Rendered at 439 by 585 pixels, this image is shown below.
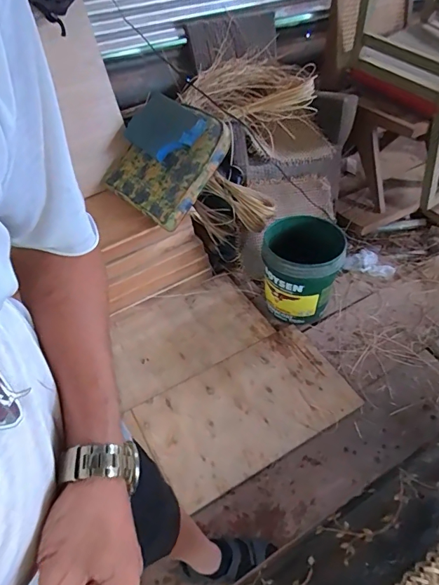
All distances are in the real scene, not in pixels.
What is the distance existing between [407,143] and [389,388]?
1583 mm

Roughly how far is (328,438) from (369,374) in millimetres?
286

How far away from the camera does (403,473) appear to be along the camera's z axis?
39.0cm

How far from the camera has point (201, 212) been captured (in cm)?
171.9

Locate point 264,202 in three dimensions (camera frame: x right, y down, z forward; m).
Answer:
(0.176, -0.355, 1.624)

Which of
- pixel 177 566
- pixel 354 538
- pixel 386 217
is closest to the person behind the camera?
pixel 354 538

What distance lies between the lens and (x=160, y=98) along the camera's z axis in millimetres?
1664

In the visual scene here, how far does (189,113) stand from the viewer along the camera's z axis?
1.498m

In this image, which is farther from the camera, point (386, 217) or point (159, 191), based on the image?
point (386, 217)

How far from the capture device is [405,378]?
141.4 centimetres

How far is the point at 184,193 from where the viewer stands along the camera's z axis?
1449 mm

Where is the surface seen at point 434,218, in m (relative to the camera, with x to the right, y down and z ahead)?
(1.056, -0.363, 2.023)

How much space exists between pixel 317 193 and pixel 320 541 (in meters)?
1.634

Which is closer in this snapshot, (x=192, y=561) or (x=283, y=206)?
(x=192, y=561)

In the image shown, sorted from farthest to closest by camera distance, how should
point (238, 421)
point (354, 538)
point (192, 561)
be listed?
1. point (238, 421)
2. point (192, 561)
3. point (354, 538)

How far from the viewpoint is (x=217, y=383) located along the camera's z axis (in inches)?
55.66

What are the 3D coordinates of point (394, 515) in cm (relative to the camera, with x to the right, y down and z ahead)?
(15.2, 19.4, 35.7)

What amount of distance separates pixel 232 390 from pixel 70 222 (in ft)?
3.712

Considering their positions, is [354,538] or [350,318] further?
[350,318]

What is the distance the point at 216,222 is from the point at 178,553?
1.183m

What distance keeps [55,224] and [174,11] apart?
192.3 centimetres

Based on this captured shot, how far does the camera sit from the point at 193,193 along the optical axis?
1459 mm

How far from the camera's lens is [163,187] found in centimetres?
152.3
